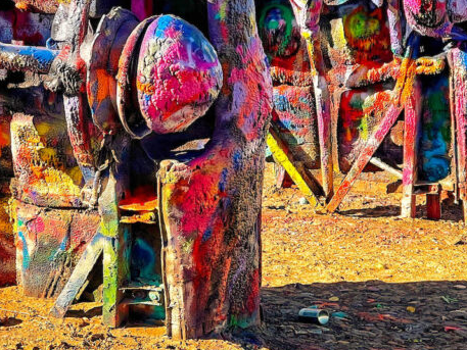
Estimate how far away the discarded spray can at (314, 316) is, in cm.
487.9
